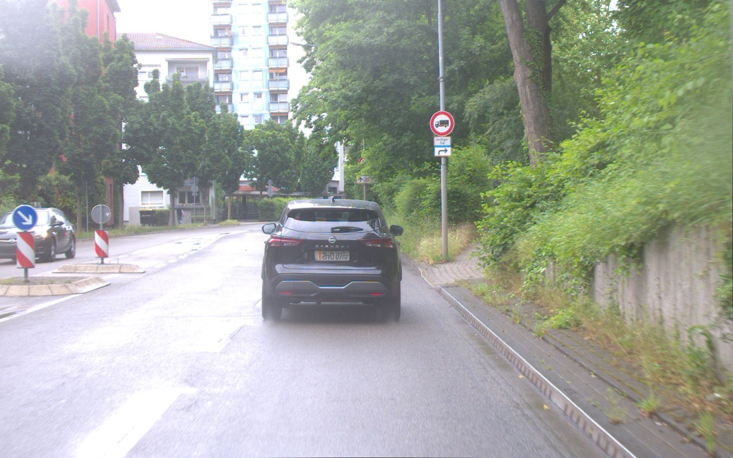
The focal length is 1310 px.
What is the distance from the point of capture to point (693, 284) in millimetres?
9697

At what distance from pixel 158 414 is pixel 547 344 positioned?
16.4ft

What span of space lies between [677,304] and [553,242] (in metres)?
6.58

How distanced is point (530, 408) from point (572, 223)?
19.8ft

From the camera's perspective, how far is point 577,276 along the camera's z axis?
14865 mm

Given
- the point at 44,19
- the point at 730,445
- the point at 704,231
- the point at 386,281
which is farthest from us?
the point at 44,19

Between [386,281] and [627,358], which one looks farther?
[386,281]

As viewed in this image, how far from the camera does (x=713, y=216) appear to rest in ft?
30.0

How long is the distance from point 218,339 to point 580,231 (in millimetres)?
4149

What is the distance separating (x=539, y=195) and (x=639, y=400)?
422 inches

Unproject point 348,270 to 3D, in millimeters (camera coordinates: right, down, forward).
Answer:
(-190, 558, 16031)

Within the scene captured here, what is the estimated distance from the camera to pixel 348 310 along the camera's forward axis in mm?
16029

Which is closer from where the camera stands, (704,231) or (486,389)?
(704,231)

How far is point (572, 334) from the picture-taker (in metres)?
13.2

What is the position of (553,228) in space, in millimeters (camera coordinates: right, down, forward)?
(2441, 57, 16820)

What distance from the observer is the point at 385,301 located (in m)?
16.2

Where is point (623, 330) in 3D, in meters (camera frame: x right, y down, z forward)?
(2.38, 0.97, 11.97)

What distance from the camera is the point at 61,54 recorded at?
5615 centimetres

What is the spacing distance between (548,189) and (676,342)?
27.0 feet

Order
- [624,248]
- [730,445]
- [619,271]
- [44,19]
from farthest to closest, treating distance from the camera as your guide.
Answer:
[44,19]
[619,271]
[624,248]
[730,445]

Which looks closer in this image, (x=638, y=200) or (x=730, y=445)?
(x=730, y=445)

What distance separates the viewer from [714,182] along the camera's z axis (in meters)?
8.98

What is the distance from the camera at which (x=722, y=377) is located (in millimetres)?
8876
